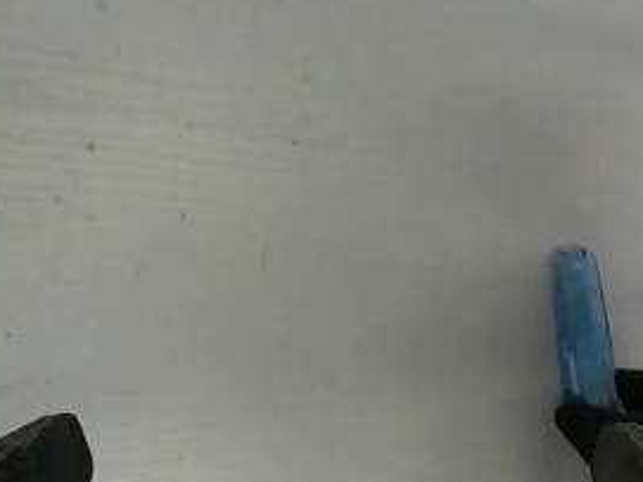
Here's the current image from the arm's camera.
Looking at this photo, what's the depth of the surface at x=27, y=81?
Answer:
It's 27.9 cm away.
Taking depth into account, what's the distance between the surface at x=475, y=328 and the surface at x=27, y=81?
Answer:
Looks like 19.5 cm.
Please tell me the depth of the surface at x=620, y=188 as seen from the camera.
Answer:
The depth is 42.1 cm.
